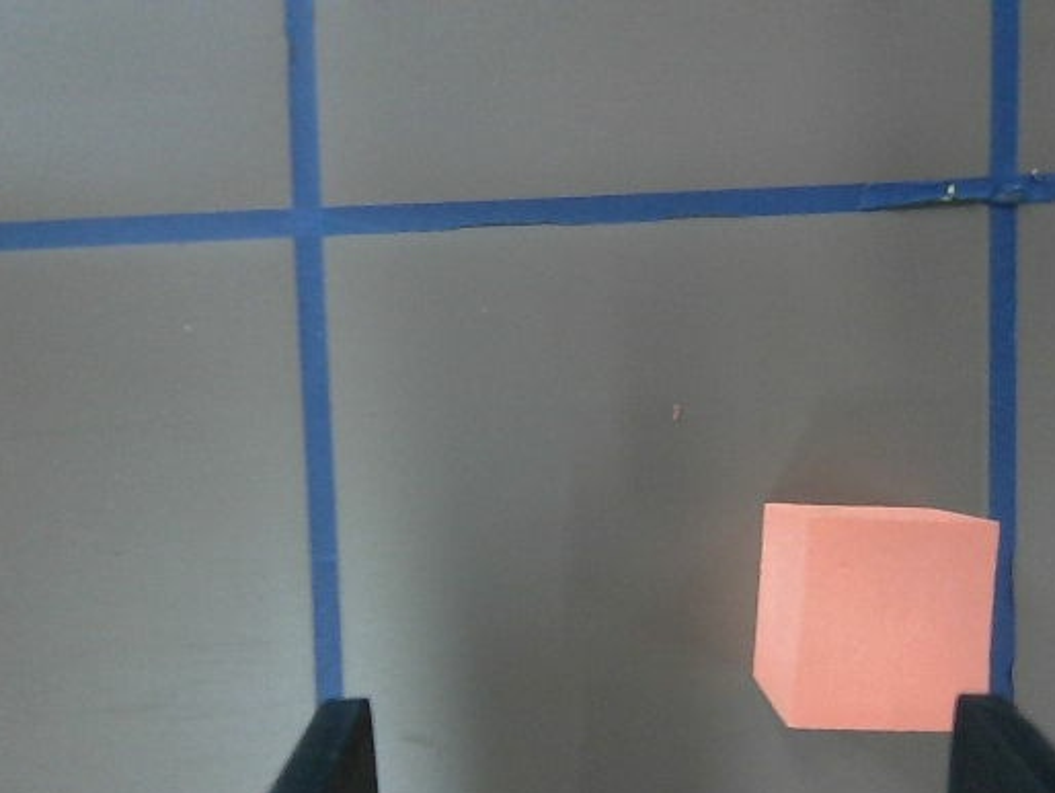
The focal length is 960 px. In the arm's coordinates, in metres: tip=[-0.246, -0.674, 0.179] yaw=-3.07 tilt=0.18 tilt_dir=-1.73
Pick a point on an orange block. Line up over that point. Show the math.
Orange block: at (877, 594)
Where the gripper would land: (615, 583)
Gap right in the picture ~ 0.076 m
Gap up in the picture ~ 0.003 m
Picture right, in the arm's axes = (cos(yaw), sin(yaw)) = (cos(-3.07), sin(-3.07)) = (-0.997, -0.072)
Picture up, in the arm's axes = (-sin(yaw), cos(yaw)) = (0.072, -0.997)
Move = gap right * picture right + gap up * picture up = 0.076 * (-0.997, -0.072) + 0.003 * (0.072, -0.997) = (-0.076, -0.008) m
Goal = tip + move = (-0.246, -0.674) + (-0.076, -0.008) = (-0.322, -0.682) m
Length of the move = sqrt((-0.076)**2 + (-0.008)**2) = 0.076 m
Lined up before moving (within 0.02 m)? 0.076 >= 0.02, so no
